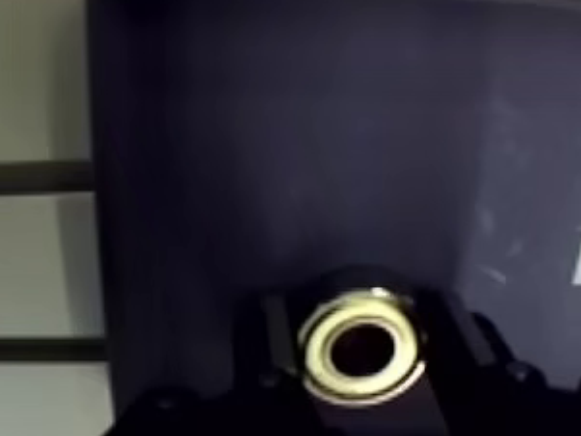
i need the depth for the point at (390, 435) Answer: Approximately 8 inches.
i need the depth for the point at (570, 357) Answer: Approximately 8 inches.
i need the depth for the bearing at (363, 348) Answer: Approximately 7 inches.
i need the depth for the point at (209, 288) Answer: Approximately 7 inches.
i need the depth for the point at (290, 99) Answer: Approximately 6 inches.
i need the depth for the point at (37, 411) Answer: Approximately 8 inches.
